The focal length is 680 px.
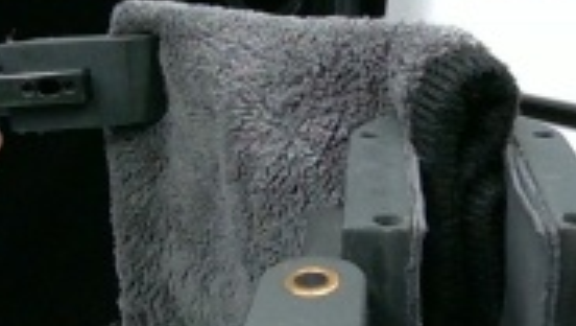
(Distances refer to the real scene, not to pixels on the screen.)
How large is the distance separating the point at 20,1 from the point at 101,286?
2.380 ft

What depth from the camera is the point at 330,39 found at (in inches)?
5.07

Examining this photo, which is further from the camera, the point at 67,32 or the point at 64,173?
the point at 64,173

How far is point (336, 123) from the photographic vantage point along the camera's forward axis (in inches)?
4.83

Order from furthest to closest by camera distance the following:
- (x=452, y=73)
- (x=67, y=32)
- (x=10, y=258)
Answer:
(x=10, y=258)
(x=67, y=32)
(x=452, y=73)

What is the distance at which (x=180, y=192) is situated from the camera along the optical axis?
190mm

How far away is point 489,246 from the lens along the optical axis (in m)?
0.09

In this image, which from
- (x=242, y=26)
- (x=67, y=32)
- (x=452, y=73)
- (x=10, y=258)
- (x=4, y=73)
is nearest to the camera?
(x=452, y=73)

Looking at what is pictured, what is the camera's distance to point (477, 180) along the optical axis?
0.09 meters

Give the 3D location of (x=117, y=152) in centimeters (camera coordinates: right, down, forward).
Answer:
(-4.8, -0.4, 20.6)

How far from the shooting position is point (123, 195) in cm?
20.8

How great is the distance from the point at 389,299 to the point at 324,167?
51 millimetres

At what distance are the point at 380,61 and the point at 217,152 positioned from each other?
68 mm

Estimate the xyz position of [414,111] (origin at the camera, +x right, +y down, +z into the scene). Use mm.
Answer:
(18, -7, 93)

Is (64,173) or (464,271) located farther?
(64,173)

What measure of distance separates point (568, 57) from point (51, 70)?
4.753ft

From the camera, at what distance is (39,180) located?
1.52 m

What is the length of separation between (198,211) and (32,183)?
1.43 metres

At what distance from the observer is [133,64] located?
189 mm

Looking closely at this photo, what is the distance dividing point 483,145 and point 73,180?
1.56m

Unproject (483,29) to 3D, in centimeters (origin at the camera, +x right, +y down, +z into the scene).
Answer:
(47.8, -32.5, 159.9)

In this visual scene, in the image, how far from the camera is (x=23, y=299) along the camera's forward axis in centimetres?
159.5

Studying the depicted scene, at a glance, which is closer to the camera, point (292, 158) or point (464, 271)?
point (464, 271)
